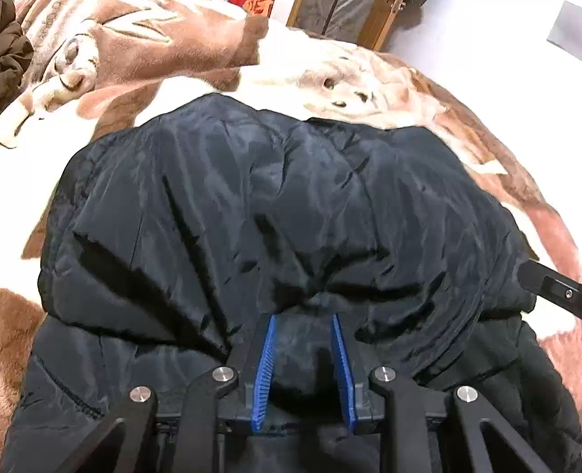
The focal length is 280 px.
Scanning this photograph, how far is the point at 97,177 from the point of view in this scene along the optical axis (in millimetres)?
155

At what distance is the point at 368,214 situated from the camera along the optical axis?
151 mm

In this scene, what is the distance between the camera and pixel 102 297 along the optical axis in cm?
13.4

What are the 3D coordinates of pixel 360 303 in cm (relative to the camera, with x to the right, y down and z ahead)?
(3.8, 3.7, 14.5)

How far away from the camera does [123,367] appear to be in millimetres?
116

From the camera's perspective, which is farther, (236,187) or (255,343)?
(236,187)

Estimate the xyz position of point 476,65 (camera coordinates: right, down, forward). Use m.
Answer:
(1.167, -1.120, 1.211)

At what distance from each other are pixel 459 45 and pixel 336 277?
212.9 cm

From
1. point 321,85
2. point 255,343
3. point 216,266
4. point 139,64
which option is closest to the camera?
point 255,343

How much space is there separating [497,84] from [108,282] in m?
1.872

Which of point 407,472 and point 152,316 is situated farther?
point 152,316

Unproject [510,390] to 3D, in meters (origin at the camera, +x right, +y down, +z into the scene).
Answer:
(0.192, 0.133, 0.155)

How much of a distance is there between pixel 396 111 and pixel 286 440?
2.049 ft

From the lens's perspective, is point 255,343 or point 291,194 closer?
point 255,343

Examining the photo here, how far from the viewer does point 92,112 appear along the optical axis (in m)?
0.289

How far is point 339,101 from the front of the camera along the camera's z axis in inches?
19.20

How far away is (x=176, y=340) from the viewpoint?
0.139 metres

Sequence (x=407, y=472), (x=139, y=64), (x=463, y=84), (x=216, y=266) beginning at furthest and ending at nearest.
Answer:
(x=463, y=84) → (x=139, y=64) → (x=216, y=266) → (x=407, y=472)

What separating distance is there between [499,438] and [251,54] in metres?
0.588

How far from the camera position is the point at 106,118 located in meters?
0.287

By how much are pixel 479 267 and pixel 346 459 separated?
0.500 feet

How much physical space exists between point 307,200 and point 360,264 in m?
0.045

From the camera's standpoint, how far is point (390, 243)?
14.8 cm
